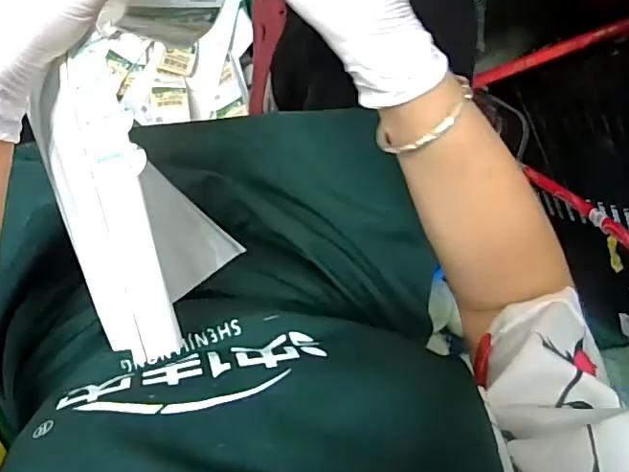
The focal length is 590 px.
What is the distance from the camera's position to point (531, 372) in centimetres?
31.4

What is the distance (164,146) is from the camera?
49.6cm

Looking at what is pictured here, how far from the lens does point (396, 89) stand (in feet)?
0.950

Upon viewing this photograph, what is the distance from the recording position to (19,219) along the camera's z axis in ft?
1.544

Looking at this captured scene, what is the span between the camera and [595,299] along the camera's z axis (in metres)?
1.239

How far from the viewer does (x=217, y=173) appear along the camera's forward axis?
496 mm

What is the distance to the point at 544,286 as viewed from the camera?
37.2 cm

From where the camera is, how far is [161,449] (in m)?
0.237

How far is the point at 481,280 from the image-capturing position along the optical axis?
375mm

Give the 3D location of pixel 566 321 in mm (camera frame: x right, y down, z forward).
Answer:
(162, 54, 345)
